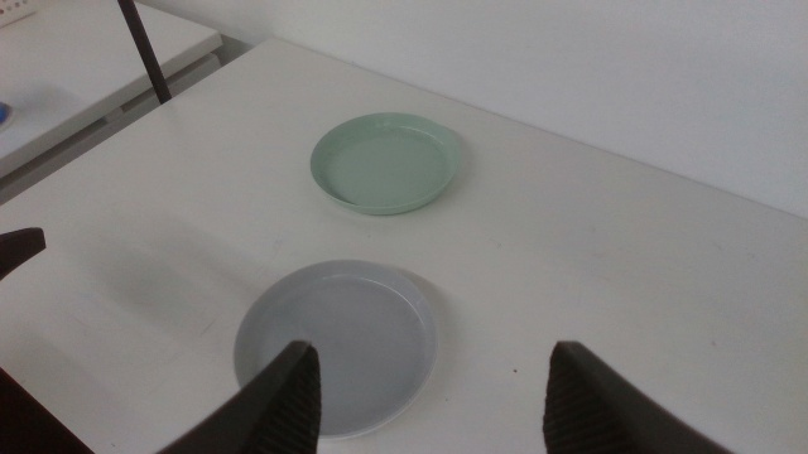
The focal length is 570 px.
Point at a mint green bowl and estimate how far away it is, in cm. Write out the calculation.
Location: (385, 158)
Opposite edges: (311, 163), (457, 163)
Apparent size = 457 - 311 = 146 px
Actual size ≈ 17.9 cm
Depth = focal length · actual size / apparent size = 570 · 17.9 / 146 = 69.9 cm
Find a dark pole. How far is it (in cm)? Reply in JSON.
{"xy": [139, 33], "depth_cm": 78.0}
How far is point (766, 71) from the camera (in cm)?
54.3
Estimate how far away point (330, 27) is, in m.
0.856
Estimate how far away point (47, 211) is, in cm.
69.1
